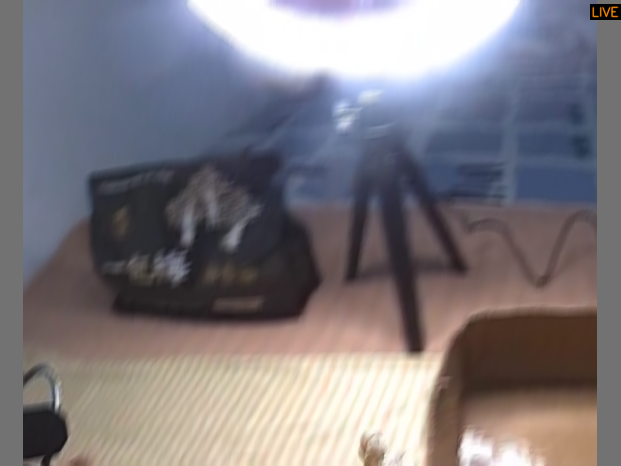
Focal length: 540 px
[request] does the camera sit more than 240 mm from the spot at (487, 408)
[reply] yes
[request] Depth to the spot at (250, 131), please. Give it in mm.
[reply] 1137 mm
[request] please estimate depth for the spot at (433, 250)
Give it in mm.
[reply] 547 mm
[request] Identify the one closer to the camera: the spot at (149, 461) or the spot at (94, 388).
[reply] the spot at (149, 461)
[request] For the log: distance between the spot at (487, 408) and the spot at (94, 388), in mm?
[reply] 354 mm
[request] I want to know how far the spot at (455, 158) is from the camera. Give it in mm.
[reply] 781 mm
